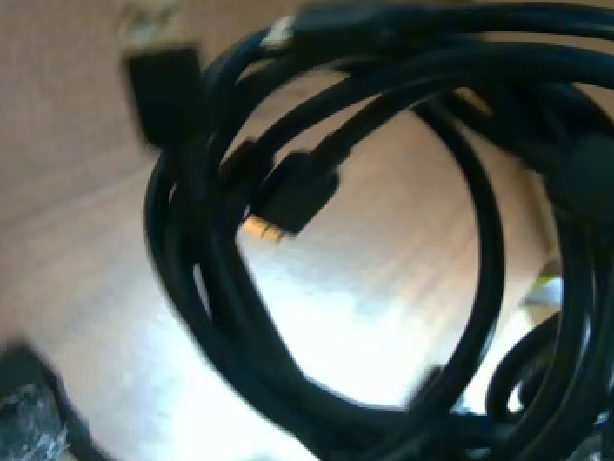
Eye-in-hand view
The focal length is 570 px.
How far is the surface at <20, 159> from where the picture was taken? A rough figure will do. It's about 0.34 m away.
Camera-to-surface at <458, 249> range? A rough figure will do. It's about 0.65 m away.
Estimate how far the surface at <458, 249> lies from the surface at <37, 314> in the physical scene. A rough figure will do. It comes to 0.46 m.
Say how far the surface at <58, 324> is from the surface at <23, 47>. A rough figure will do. Roughly 0.16 m.
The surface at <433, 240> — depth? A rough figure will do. Its depth is about 0.62 m.
